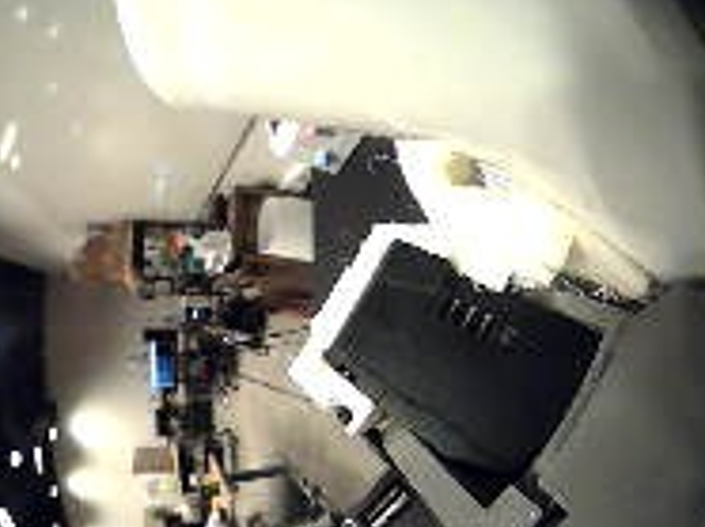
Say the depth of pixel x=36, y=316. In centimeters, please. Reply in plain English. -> Pixel x=36, y=316 lies at roughly 344.7 cm from the camera.
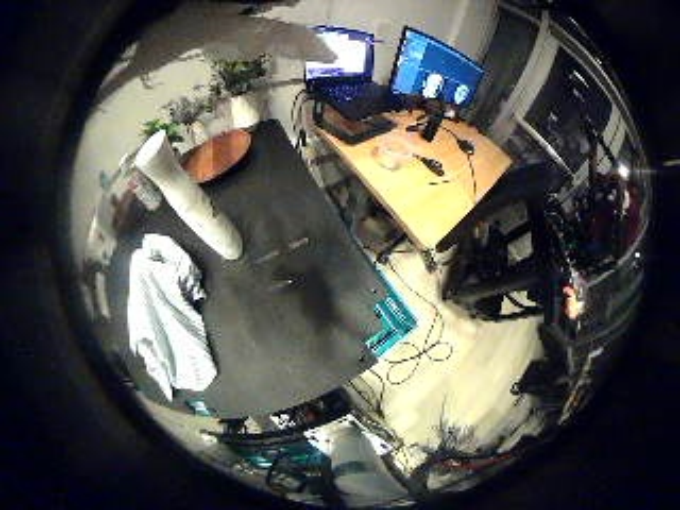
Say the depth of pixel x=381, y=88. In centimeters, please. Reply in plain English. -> Pixel x=381, y=88 lies at roughly 61.8 cm from the camera.
